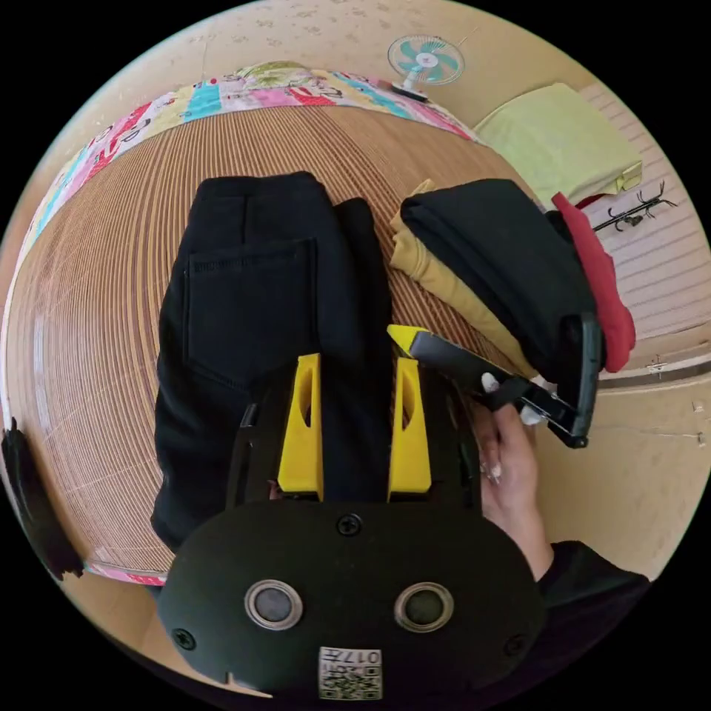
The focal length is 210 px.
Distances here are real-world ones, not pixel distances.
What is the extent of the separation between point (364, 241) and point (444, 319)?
122mm

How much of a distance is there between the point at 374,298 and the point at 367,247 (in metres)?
0.061

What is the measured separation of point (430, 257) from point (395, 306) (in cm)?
6.5

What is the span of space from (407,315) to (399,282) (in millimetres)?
38

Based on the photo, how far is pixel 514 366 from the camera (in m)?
0.214

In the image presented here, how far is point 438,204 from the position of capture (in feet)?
0.513

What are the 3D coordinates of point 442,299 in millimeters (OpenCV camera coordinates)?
(91, -69, 211)

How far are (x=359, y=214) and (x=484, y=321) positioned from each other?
0.188m

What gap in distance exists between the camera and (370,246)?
8.13 inches

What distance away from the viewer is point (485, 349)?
0.213 meters

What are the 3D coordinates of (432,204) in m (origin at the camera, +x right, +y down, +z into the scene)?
(0.070, -0.152, 0.157)

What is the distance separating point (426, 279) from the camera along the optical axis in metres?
0.203

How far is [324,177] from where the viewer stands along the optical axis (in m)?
0.217

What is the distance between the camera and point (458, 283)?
0.634 feet

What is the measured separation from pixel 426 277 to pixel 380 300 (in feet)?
0.185

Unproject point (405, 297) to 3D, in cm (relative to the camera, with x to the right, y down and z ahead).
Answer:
(5.0, -7.1, 21.5)

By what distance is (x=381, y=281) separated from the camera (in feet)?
0.675

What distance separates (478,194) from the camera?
0.151 m
